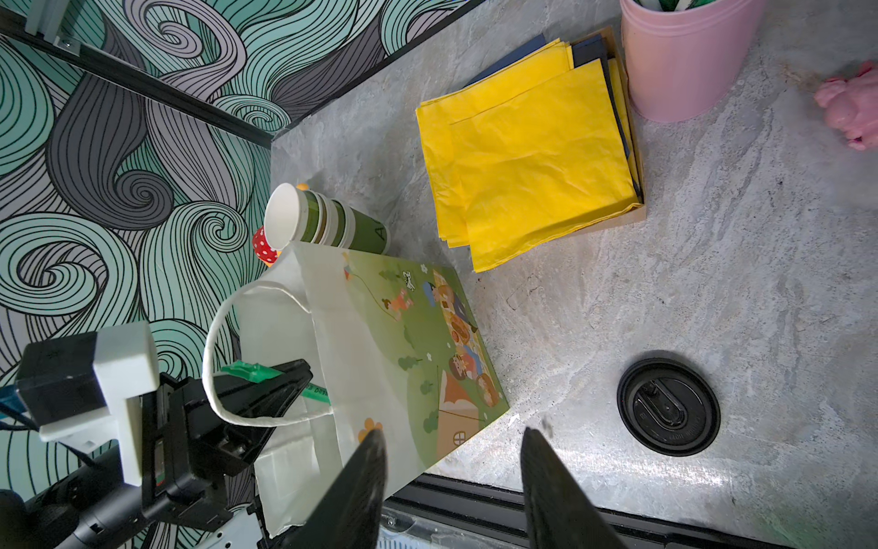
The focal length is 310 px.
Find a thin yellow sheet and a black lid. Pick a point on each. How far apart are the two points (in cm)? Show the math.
Thin yellow sheet: at (541, 164), depth ≈ 39.1 cm
Black lid: at (669, 406), depth ≈ 31.4 cm
Offset across the image ≈ 27.6 cm
Depth offset = 39.1 - 31.4 = 7.7 cm
Total distance = √(offset across the image² + depth offset²) = √(27.6² + 7.7²) = 28.7 cm
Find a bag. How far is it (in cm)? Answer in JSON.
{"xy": [388, 341], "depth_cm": 29.8}
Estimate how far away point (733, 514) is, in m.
0.301
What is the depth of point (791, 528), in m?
0.280
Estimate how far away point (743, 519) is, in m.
0.297
